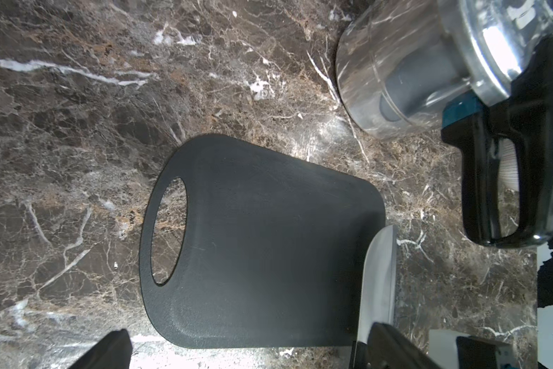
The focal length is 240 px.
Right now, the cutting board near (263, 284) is 180 mm from the gripper tips.
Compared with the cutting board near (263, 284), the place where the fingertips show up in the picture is lower.
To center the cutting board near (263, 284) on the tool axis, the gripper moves 22 mm right and 108 mm down.
